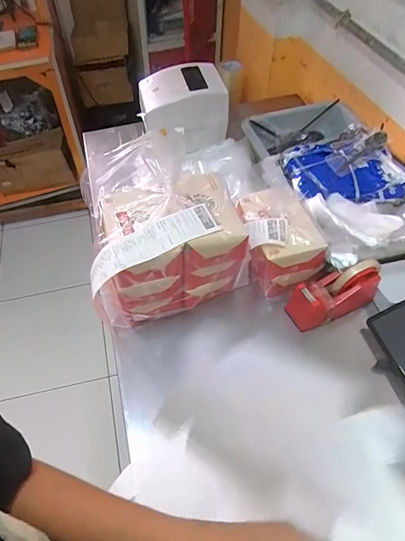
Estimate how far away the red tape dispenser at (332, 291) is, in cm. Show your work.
Edge pixels: (284, 309), (380, 269)
Physical size ~ 19.1 cm
Size in pixels = sqrt((380 - 284)**2 + (309 - 269)**2) = 104 px
Focal length ~ 370 px
Depth = focal length * physical size / size in pixels = 370 * 19.1 / 104 = 68.0 cm
